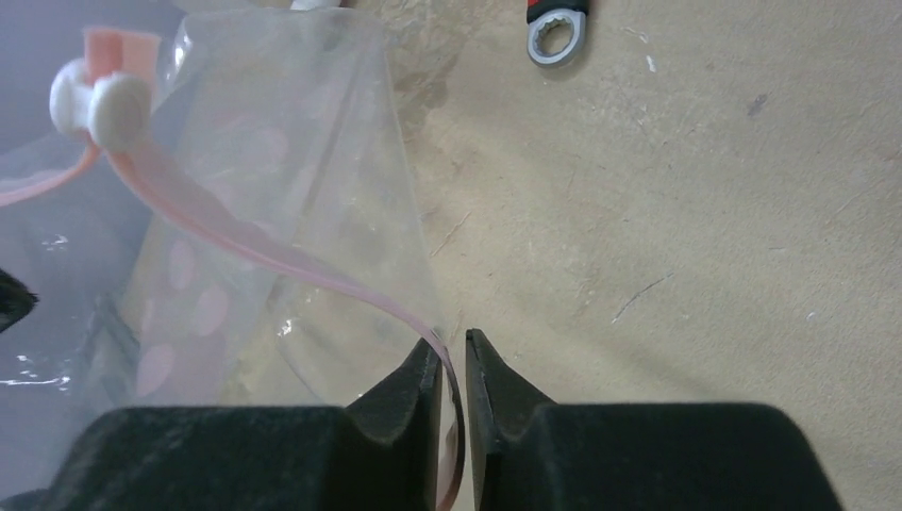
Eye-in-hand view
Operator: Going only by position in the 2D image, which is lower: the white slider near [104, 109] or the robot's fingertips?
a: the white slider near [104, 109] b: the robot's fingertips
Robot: b
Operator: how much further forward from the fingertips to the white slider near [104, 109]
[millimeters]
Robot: 5 mm
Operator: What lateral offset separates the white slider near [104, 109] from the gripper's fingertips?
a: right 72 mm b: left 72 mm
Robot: b
